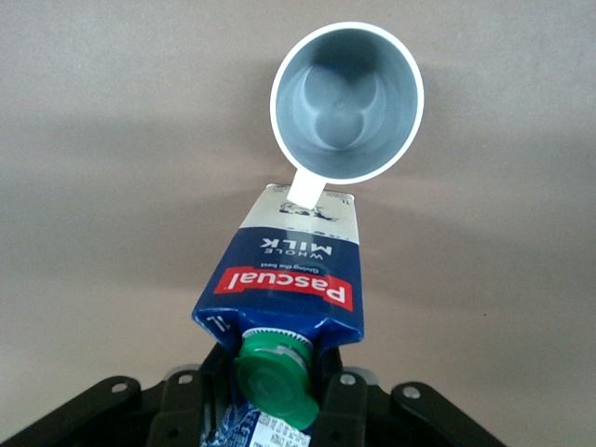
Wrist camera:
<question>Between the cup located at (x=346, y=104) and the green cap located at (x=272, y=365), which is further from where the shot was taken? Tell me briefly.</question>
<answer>That would be the cup.</answer>
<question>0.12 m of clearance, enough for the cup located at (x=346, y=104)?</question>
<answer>Yes.</answer>
